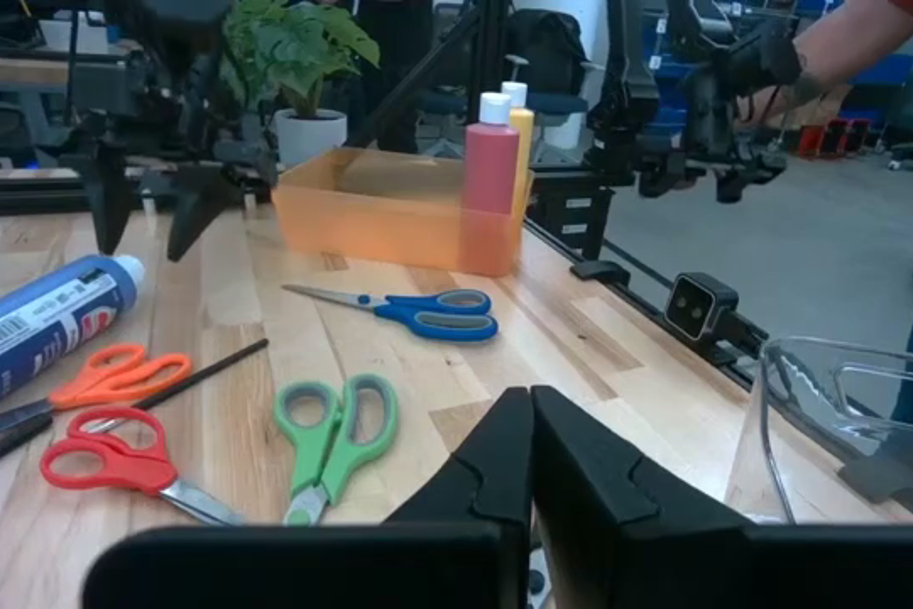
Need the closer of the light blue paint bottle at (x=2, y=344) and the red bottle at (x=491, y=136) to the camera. The light blue paint bottle
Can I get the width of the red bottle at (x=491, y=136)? 0.046 m
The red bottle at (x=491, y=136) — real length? 0.103 m
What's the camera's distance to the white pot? 0.732 m
